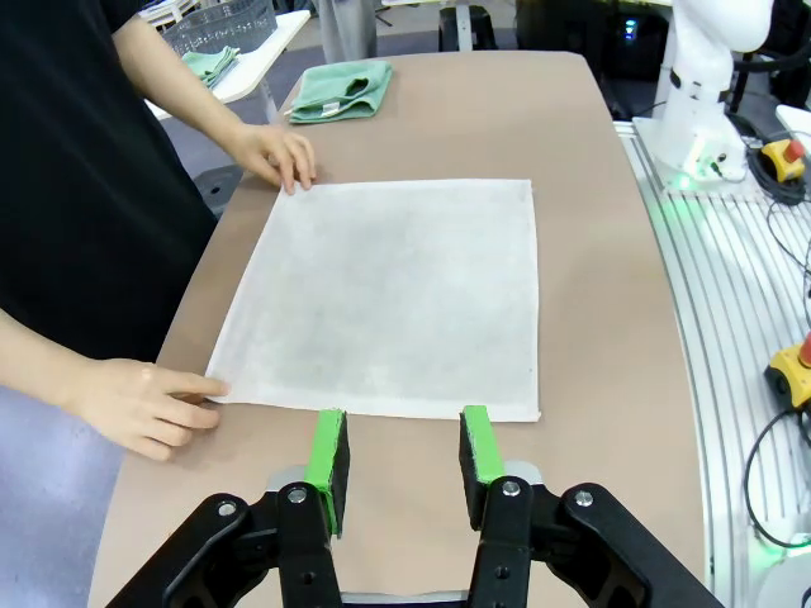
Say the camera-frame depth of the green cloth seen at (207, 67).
Roughly 94.2 centimeters from the viewpoint.
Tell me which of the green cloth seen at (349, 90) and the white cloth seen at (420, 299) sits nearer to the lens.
The white cloth is nearer.
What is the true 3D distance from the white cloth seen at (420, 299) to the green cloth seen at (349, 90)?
47.4 centimeters
